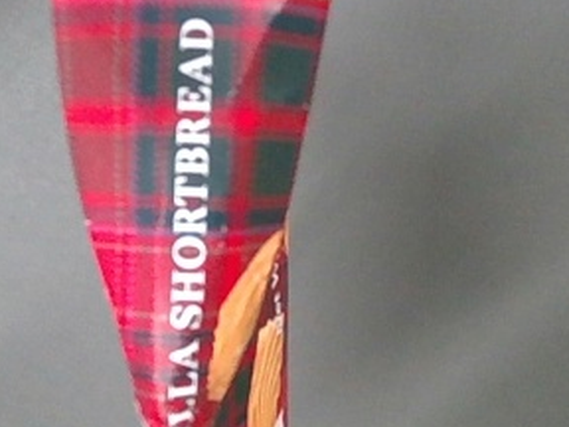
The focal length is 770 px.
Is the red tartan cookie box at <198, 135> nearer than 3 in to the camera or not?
No.
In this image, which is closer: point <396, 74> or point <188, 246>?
point <188, 246>
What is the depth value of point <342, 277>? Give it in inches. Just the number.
18.9
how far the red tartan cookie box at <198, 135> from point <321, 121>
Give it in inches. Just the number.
14.6
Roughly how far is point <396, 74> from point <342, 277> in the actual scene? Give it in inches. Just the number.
5.1
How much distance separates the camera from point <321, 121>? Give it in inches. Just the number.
18.3
